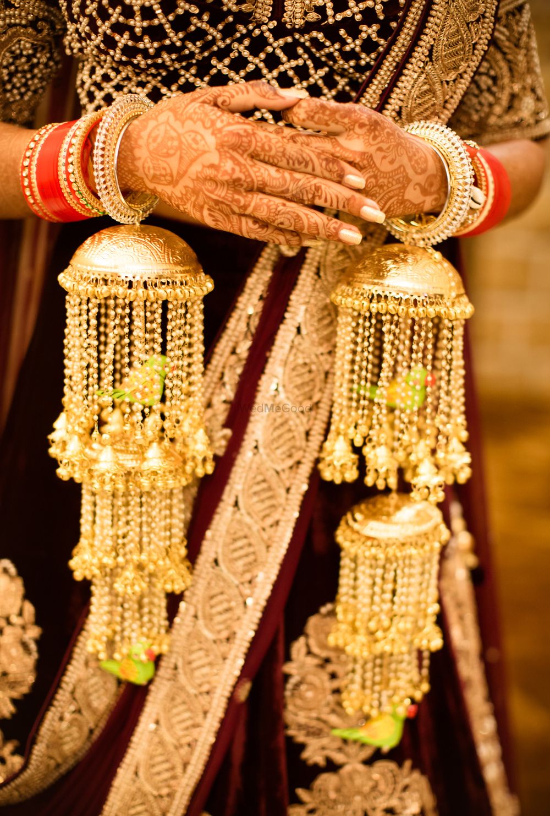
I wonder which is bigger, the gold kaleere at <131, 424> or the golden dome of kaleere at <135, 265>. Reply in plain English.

For the gold kaleere at <131, 424> versus the golden dome of kaleere at <135, 265>, the larger object is the gold kaleere.

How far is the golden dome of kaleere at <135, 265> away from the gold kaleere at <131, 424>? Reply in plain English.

Straight-line distance, the golden dome of kaleere at <135, 265> to the gold kaleere at <131, 424>: 3.9 inches.

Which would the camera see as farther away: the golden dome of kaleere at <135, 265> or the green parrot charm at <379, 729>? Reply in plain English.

Of the golden dome of kaleere at <135, 265> and the green parrot charm at <379, 729>, the camera is farther from the green parrot charm.

